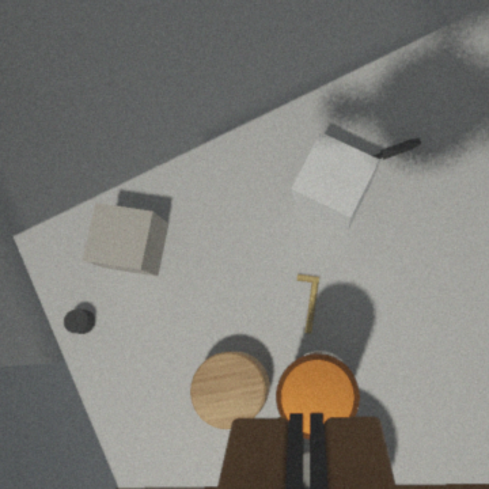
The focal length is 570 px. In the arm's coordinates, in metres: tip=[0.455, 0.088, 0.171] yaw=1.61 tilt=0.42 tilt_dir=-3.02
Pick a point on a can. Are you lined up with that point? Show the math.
Can: at (317, 389)
Going straight down, the gripper lands at: (321, 372)
Gap right in the image: about -0.002 m
Gap up in the image: about -0.010 m
Image right, in the arm's axes = (cos(yaw), sin(yaw)) = (cos(1.61), sin(1.61)) = (-0.039, 0.999)
Image up, in the arm's axes = (-sin(yaw), cos(yaw)) = (-0.999, -0.039)
Move = gap right * image right + gap up * image up = -0.002 * (-0.039, 0.999) + (-0.010) * (-0.999, -0.039) = (0.010, -0.002) m
New position = tip + move = (0.455, 0.088) + (0.010, -0.002) = (0.465, 0.086) m
Distance to move = sqrt(0.010^2 + (-0.002)^2) = 0.010 m
Lined up (within 0.02 m)? 0.010 < 0.02, so yes
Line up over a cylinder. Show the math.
Cylinder: at (228, 389)
Going straight down, the gripper lands at: (321, 372)
Gap right in the image: about -0.075 m
Gap up in the image: about -0.017 m
Image right, in the arm's axes = (cos(yaw), sin(yaw)) = (cos(1.61), sin(1.61)) = (-0.039, 0.999)
Image up, in the arm's axes = (-sin(yaw), cos(yaw)) = (-0.999, -0.039)
Move = gap right * image right + gap up * image up = -0.075 * (-0.039, 0.999) + (-0.017) * (-0.999, -0.039) = (0.020, -0.074) m
New position = tip + move = (0.455, 0.088) + (0.020, -0.074) = (0.475, 0.014) m
Distance to move = sqrt(0.020^2 + (-0.074)^2) = 0.077 m
Lined up before the move (within 0.02 m)? 0.077 >= 0.02, so no
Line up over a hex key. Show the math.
Hex key: at (313, 299)
Going straight down, the gripper lands at: (321, 372)
Gap right in the image: about -0.008 m
Gap up in the image: about 0.055 m
Image right, in the arm's axes = (cos(yaw), sin(yaw)) = (cos(1.61), sin(1.61)) = (-0.039, 0.999)
Image up, in the arm's axes = (-sin(yaw), cos(yaw)) = (-0.999, -0.039)
Move = gap right * image right + gap up * image up = -0.008 * (-0.039, 0.999) + 0.055 * (-0.999, -0.039) = (-0.055, -0.010) m
New position = tip + move = (0.455, 0.088) + (-0.055, -0.010) = (0.400, 0.078) m
Distance to move = sqrt((-0.055)^2 + (-0.010)^2) = 0.056 m
Lined up before the move (within 0.02 m)? 0.056 >= 0.02, so no
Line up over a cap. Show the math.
Cap: at (79, 321)
Going straight down, the gripper lands at: (321, 372)
Gap right in the image: about -0.206 m
Gap up in the image: about 0.038 m
Image right, in the arm's axes = (cos(yaw), sin(yaw)) = (cos(1.61), sin(1.61)) = (-0.039, 0.999)
Image up, in the arm's axes = (-sin(yaw), cos(yaw)) = (-0.999, -0.039)
Move = gap right * image right + gap up * image up = -0.206 * (-0.039, 0.999) + 0.038 * (-0.999, -0.039) = (-0.030, -0.207) m
New position = tip + move = (0.455, 0.088) + (-0.030, -0.207) = (0.425, -0.119) m
Distance to move = sqrt((-0.030)^2 + (-0.207)^2) = 0.209 m
Lined up before the move (within 0.02 m)? 0.209 >= 0.02, so no
